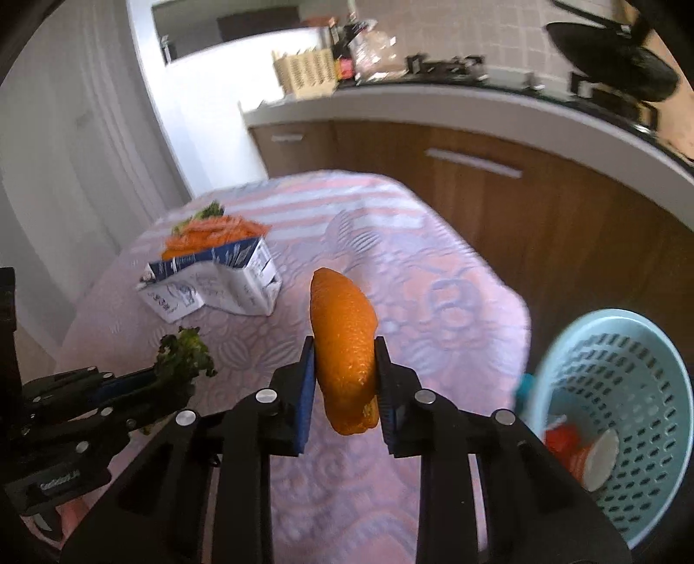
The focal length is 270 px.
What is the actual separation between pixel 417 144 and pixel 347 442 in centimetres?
39.4

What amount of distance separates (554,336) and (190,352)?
1.672 ft

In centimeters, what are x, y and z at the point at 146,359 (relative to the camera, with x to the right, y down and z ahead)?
(-19.3, 7.4, 19.8)

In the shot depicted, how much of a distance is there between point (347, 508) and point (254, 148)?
2.915ft

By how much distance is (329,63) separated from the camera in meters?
0.660

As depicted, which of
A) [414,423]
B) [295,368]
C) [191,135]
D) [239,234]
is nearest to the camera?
[414,423]

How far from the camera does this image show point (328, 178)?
0.353m

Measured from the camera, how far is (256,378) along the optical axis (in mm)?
173

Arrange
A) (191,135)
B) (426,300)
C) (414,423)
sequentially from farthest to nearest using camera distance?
(191,135), (426,300), (414,423)

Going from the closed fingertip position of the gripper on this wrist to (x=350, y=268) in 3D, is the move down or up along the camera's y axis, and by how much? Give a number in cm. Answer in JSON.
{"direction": "up", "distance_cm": 4.8}

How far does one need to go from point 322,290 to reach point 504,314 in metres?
0.142

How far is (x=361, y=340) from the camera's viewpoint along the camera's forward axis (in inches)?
4.39

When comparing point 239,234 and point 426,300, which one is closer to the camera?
point 426,300

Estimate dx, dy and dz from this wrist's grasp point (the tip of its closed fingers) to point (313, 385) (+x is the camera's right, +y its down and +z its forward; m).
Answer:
(-0.014, 0.006, -0.026)

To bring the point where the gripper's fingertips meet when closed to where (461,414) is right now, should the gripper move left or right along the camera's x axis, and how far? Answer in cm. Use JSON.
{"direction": "right", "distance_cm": 3.5}

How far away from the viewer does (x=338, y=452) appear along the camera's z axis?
0.427ft

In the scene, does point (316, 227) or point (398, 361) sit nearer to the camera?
point (398, 361)

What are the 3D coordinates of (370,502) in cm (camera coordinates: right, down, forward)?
(1.3, 11.8, 10.7)

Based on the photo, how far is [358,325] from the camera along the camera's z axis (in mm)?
119

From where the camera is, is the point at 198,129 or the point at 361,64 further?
the point at 361,64

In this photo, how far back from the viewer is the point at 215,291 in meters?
0.209

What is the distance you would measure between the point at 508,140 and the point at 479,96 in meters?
0.064

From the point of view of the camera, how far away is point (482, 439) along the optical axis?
2.53 inches

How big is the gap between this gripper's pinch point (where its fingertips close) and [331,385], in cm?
3.0

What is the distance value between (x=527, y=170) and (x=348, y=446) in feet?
1.139

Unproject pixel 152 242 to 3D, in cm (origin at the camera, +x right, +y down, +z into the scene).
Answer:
(-31.5, -6.6, 34.8)

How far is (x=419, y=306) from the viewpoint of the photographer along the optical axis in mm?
190
